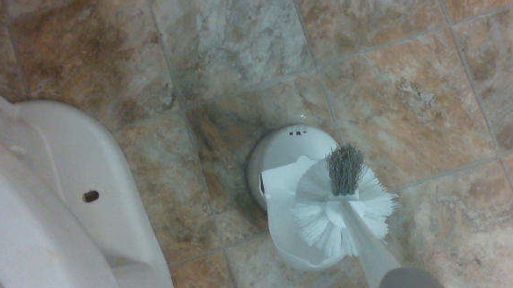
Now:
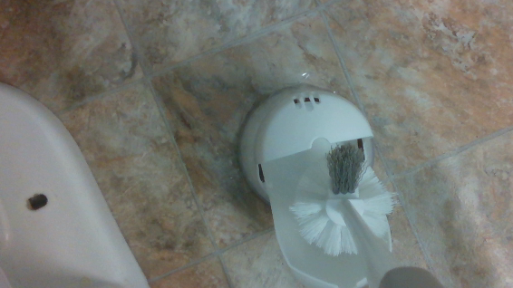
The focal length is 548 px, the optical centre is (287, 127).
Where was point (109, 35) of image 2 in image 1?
[157, 76]
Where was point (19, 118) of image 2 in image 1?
[85, 132]
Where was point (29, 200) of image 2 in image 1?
[85, 194]
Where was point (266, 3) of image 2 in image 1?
[277, 60]
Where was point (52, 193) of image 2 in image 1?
[102, 190]
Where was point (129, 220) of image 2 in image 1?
[158, 217]
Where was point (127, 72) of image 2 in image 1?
[167, 104]
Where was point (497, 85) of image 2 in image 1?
[449, 135]
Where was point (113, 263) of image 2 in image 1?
[144, 248]
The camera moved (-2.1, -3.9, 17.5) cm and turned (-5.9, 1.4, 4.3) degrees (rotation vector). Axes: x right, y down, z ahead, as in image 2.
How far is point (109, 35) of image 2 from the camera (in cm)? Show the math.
Same point in image 1: (157, 76)
Lens distortion: small
With the camera's turn undone = (157, 76) rotated by (5.9, -1.4, -4.3) degrees = (135, 29)
Shift in x = 135 − 109 = 26 px
Pixels from centre = 135 − 287 = -152 px
Depth = (focal length × move right − pixels from centre × move ahead) ÷ shift = (548 × (-2.1) − (-152) × 17.5) ÷ 26 = (-1150.8 − (-2660)) ÷ 26 = 1509.2 ÷ 26 = 58.0 cm
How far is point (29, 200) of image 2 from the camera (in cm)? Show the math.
Same point in image 1: (85, 194)
Lens distortion: small
With the camera's turn undone = (85, 194) rotated by (5.9, -1.4, -4.3) degrees = (75, 153)
Shift in y = 153 − 200 = -47 px
Pixels from centre = 153 − 127 = 26 px
Depth = (focal length × move down − pixels from centre × move ahead) ÷ shift = (548 × (-3.9) − 26 × 17.5) ÷ (-47) = (-2137.2 − 455) ÷ (-47) = -2592.2 ÷ (-47) = 55.2 cm
